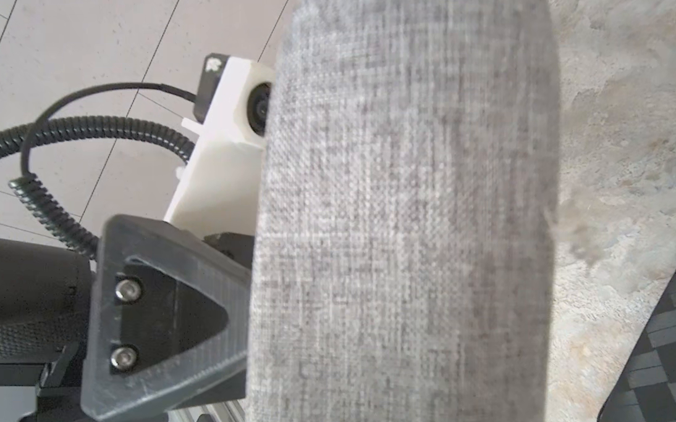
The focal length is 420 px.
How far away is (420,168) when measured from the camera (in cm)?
6.7

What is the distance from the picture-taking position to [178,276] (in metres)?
0.145

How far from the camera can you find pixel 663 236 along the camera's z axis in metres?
0.277

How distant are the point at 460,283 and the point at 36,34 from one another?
0.622 metres

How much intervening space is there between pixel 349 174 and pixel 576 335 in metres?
0.305

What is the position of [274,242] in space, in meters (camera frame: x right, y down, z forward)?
(-0.011, 0.006, 0.076)

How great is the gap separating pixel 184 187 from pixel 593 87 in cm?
34.0

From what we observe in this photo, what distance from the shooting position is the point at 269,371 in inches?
2.94

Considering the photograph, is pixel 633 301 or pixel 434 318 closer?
pixel 434 318

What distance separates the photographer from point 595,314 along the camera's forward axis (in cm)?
29.1

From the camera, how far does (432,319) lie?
6.6cm

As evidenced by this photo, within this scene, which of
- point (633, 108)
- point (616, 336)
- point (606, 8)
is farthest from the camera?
point (606, 8)

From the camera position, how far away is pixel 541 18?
0.070m

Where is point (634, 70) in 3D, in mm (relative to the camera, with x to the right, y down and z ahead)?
(247, -108, 331)

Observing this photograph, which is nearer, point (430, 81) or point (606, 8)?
point (430, 81)

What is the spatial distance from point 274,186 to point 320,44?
2.4 cm

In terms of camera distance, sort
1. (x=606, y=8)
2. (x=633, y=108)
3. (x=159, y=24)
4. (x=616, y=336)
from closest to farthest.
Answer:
(x=616, y=336)
(x=633, y=108)
(x=606, y=8)
(x=159, y=24)

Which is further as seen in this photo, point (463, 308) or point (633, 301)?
point (633, 301)

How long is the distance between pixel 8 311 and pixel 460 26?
0.212 meters

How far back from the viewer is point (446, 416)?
0.065 meters

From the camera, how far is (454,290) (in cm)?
6.5

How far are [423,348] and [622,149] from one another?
13.27 inches

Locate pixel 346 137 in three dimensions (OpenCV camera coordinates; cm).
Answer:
(0.2, -1.1, 7.1)
